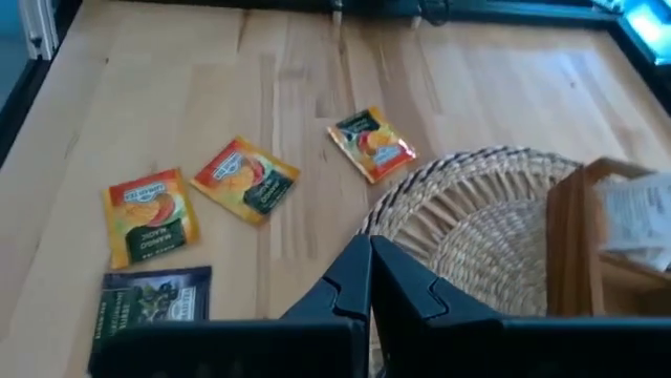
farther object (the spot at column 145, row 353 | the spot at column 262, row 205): The spot at column 262, row 205
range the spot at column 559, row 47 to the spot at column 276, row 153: 431 mm
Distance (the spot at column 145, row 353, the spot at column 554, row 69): 541 mm
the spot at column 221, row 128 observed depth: 334 mm
